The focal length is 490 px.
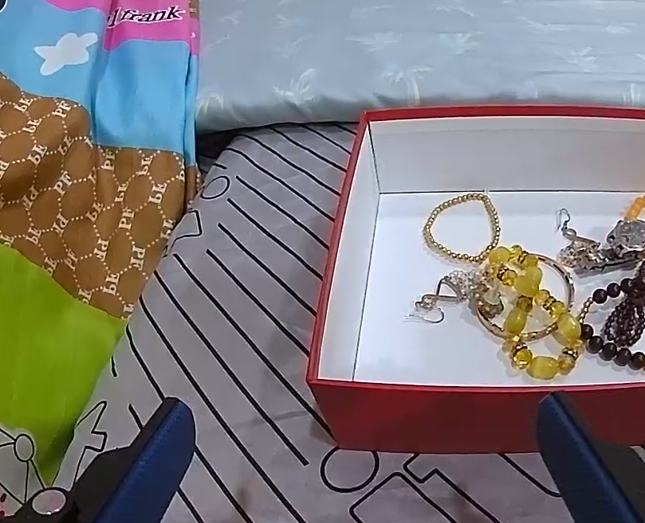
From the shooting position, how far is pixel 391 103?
352 millimetres

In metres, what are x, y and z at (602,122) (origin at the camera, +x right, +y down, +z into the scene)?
(0.167, -0.085, 0.252)

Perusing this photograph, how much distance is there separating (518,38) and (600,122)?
0.176 meters

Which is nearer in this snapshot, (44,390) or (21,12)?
(44,390)

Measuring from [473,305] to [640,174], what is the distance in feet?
0.503

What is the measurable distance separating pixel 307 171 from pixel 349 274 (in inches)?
5.59

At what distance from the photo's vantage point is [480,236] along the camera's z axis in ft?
0.928

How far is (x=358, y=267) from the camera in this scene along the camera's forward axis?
0.837 feet

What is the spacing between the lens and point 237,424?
8.98 inches

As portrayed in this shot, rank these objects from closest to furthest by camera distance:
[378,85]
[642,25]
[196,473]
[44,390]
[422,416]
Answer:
1. [422,416]
2. [196,473]
3. [44,390]
4. [378,85]
5. [642,25]

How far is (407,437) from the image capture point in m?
0.188

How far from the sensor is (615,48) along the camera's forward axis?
353 mm

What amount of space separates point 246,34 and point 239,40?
1.4cm

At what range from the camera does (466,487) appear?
0.187m

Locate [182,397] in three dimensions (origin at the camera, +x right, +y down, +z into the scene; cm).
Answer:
(-7.4, 7.1, 24.3)

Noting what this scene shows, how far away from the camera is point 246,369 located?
0.248 metres

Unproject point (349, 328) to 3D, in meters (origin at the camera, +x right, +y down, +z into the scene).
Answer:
(0.013, 0.032, 0.233)

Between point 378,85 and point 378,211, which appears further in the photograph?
point 378,85

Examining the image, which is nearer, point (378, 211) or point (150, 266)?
point (378, 211)

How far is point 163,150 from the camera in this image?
1.264ft

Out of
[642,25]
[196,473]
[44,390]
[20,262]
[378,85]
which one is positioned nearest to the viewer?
[196,473]

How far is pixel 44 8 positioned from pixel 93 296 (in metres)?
0.309

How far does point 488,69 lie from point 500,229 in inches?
5.95
